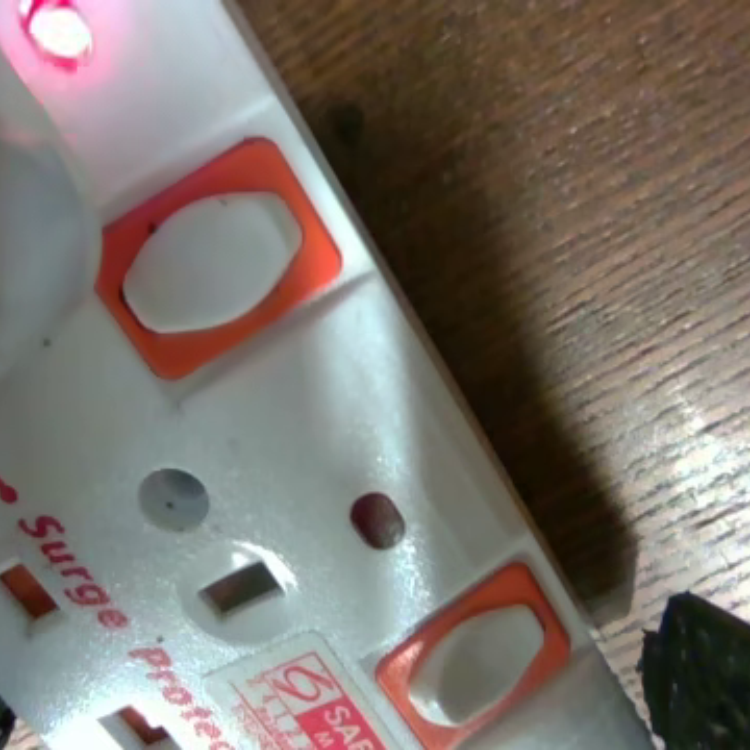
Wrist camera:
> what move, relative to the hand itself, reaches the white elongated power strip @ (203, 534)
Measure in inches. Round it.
left: 1 in / up: 1 in / back: 1 in
